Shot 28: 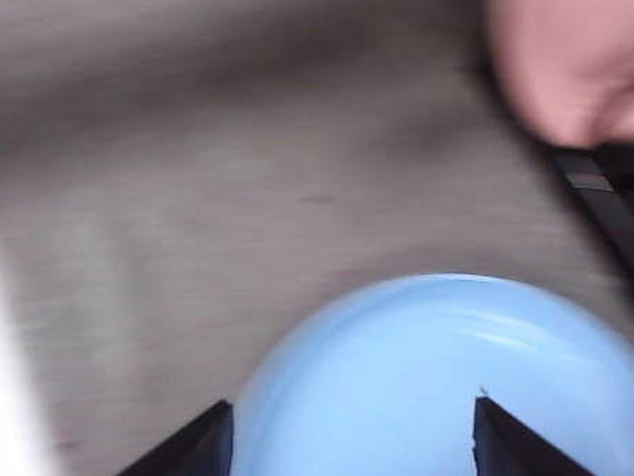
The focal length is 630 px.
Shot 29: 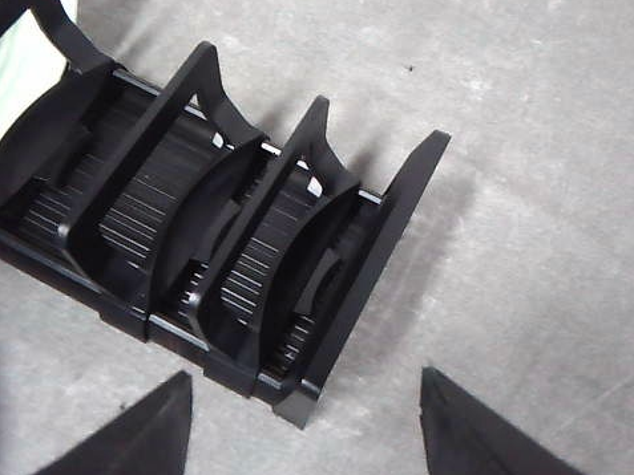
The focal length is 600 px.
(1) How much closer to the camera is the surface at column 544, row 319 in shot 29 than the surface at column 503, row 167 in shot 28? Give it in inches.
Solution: 2.1in
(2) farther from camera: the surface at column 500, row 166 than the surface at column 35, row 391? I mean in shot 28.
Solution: yes
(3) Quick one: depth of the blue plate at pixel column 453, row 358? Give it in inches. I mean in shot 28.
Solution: 11.9in
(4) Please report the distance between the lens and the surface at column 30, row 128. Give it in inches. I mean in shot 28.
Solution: 13.2in
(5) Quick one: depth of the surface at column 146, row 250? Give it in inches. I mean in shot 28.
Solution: 12.3in
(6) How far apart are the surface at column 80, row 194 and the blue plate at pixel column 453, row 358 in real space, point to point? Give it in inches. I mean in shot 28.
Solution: 7.9in
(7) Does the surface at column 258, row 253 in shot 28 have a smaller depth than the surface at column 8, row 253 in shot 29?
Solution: no
